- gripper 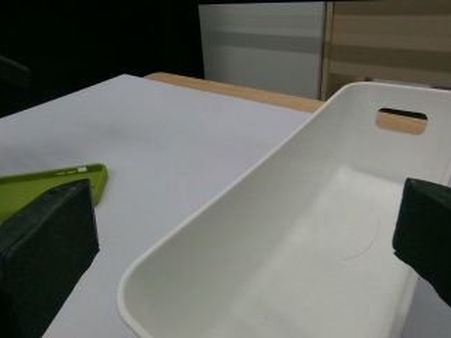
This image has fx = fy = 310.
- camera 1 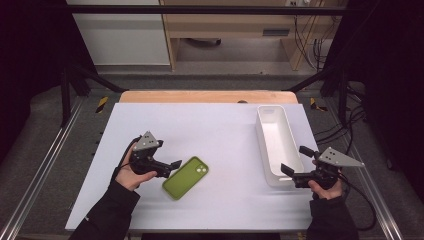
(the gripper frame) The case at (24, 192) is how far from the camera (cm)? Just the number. 34.7
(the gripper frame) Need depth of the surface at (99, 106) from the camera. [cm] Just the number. 57.3
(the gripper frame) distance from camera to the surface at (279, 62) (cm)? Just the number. 160.0
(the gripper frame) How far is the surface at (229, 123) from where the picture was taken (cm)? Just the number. 45.9
